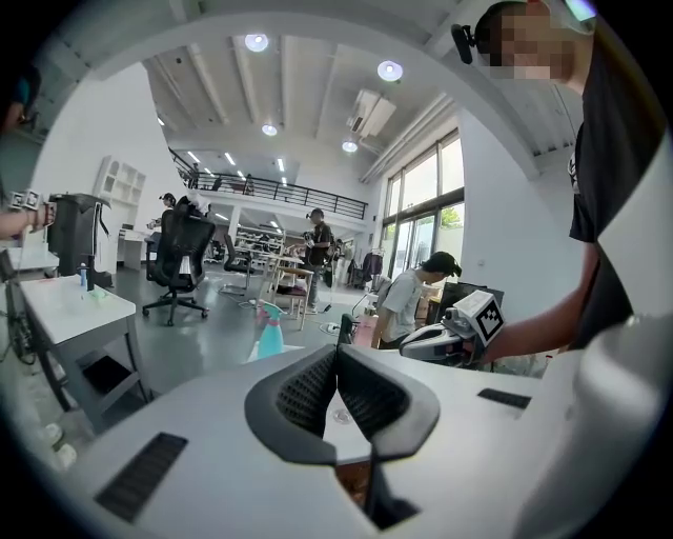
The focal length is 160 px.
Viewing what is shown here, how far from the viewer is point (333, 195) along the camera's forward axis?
6619 mm

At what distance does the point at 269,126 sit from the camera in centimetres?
415.6

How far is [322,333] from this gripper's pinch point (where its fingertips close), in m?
1.871

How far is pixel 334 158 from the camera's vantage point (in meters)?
6.382

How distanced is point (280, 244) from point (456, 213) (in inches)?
238.71

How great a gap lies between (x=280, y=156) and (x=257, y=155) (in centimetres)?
107.6

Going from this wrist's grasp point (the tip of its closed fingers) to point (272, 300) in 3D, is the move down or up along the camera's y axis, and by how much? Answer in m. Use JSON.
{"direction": "down", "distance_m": 0.301}

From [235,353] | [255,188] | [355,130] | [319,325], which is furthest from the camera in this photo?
[255,188]

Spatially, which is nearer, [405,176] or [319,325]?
[319,325]

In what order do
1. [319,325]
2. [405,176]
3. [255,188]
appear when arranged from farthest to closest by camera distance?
1. [255,188]
2. [405,176]
3. [319,325]

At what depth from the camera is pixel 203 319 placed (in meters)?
1.378

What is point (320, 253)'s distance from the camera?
94.45 inches

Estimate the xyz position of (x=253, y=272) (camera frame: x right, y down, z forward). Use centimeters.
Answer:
(-142.9, 7.2, 257.6)

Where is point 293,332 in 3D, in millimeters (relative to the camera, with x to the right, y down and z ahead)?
(-480, 726, 1694)

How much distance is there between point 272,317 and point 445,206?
4.171 m

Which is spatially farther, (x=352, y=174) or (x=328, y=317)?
(x=352, y=174)

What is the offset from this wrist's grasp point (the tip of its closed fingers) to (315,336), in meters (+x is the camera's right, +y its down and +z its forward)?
(-0.239, 0.721, 1.598)

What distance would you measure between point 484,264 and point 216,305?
394.0 cm

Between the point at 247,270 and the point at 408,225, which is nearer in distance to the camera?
the point at 247,270

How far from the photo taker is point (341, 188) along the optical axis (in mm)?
6702

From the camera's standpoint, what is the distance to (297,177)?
20.743 feet

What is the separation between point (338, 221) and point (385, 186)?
244.5cm

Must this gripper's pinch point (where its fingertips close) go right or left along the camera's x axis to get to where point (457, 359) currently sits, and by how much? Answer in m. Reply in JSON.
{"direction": "right", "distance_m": 0.189}

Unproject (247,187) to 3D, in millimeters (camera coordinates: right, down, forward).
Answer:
(-3792, -3429, 5870)

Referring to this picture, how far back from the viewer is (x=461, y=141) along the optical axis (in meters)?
2.297

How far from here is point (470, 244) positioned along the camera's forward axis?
222.7 cm

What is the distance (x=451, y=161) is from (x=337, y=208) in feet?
15.517
